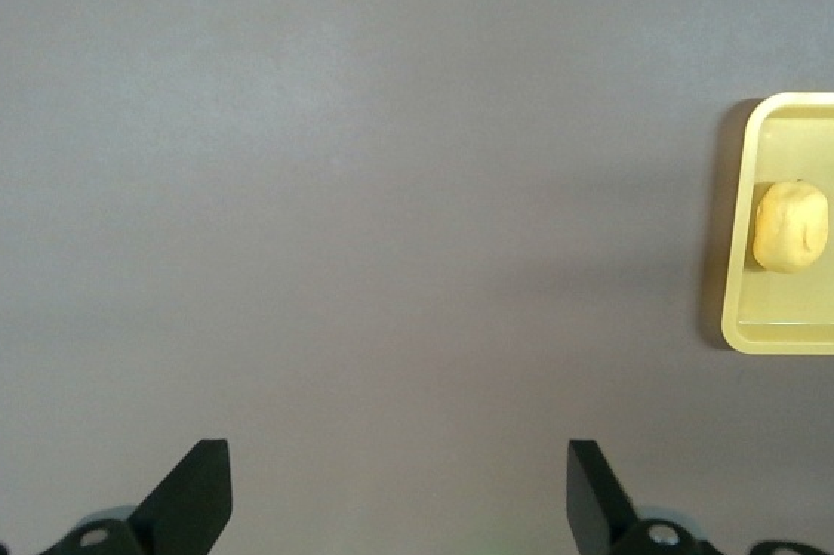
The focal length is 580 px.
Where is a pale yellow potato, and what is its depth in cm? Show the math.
Position in the image: (791, 231)
Edge pixels: (790, 182), (790, 273)
Size in the image = 273 - 182 = 91 px
Real size: about 8.8 cm
Distance = focal length * real size / size in the image = 580 * 8.8 / 91 = 56.1 cm
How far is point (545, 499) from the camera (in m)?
0.654
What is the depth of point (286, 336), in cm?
62.4
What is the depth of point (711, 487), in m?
0.642
